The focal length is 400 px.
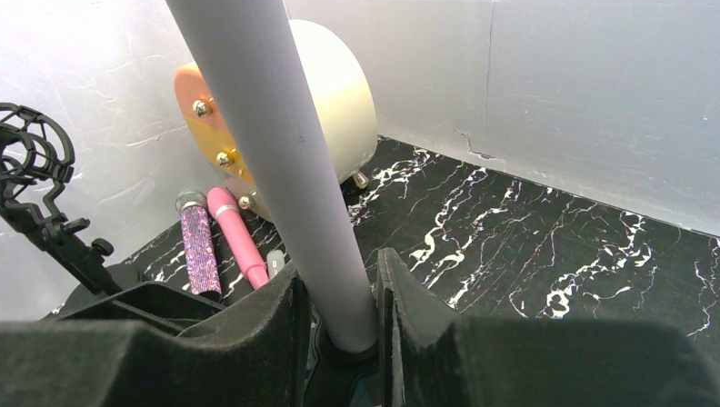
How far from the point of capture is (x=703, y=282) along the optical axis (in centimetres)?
40.6

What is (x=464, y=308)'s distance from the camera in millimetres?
441

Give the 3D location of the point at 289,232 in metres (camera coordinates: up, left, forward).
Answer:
(-0.007, 0.017, 0.096)

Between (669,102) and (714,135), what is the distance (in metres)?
0.06

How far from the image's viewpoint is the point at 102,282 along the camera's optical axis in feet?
1.34

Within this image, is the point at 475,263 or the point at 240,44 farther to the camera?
the point at 475,263

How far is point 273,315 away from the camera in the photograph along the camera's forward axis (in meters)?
0.08

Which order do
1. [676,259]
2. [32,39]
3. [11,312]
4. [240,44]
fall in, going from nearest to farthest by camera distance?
1. [240,44]
2. [676,259]
3. [32,39]
4. [11,312]

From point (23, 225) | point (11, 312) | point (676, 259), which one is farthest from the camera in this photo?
point (11, 312)

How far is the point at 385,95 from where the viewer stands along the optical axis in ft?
2.33

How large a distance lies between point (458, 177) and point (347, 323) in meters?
0.53

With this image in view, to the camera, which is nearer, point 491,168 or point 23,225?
point 23,225

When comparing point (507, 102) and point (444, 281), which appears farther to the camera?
point (507, 102)

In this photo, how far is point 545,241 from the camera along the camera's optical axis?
48.8cm

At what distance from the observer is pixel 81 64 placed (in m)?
0.54

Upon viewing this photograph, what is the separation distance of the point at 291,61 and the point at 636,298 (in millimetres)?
471

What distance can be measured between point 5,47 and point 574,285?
28.42 inches

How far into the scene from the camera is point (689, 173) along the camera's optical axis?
1.456 ft

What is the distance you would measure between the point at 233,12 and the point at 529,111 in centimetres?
54.5

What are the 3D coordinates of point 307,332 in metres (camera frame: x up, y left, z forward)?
(-0.037, 0.015, 0.114)

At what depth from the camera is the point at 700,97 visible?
1.316 ft

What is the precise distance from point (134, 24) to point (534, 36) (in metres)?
0.55

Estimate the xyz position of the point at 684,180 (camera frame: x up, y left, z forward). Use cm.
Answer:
(2.7, -38.1, 45.2)
